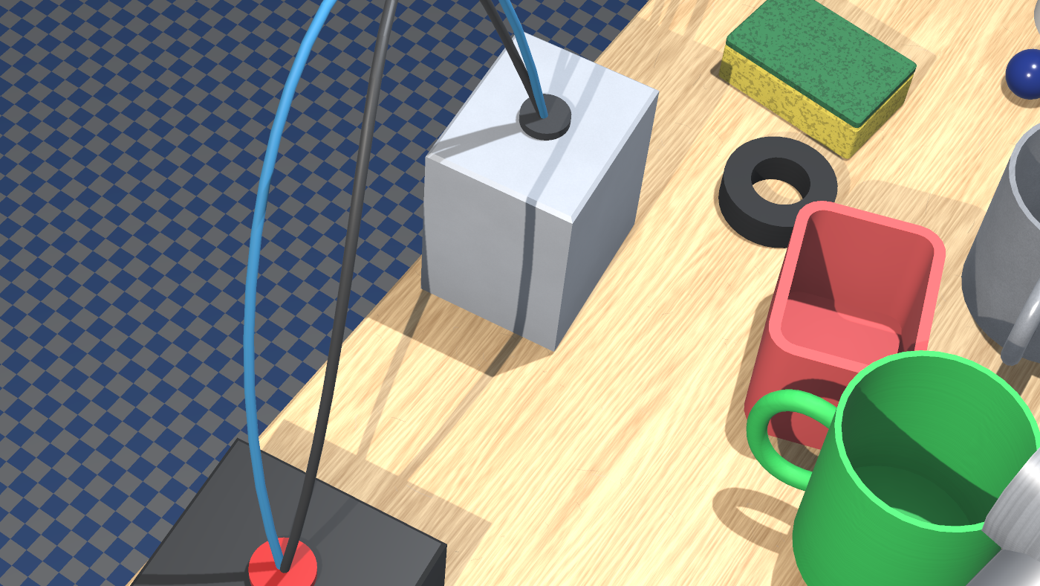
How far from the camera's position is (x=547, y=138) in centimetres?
90.7

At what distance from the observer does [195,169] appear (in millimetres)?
2059

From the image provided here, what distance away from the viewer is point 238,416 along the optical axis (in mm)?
1887

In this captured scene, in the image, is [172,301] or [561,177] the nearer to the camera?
[561,177]

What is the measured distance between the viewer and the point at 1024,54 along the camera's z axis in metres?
1.077

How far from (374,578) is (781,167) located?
345 millimetres

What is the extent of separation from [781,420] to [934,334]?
111 mm

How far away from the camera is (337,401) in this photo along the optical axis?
950 millimetres

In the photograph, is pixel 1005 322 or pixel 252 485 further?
pixel 1005 322

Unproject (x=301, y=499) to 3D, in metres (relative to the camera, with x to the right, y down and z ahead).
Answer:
(-0.088, 0.083, 0.774)

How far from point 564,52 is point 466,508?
0.745 ft

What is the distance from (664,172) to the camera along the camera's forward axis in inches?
41.17

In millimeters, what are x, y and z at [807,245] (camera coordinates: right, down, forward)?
(145, -24, 968)

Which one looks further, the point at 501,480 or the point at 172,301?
the point at 172,301

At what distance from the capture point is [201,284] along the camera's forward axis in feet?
6.476

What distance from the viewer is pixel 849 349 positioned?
0.983 meters

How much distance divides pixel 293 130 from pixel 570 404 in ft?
3.923
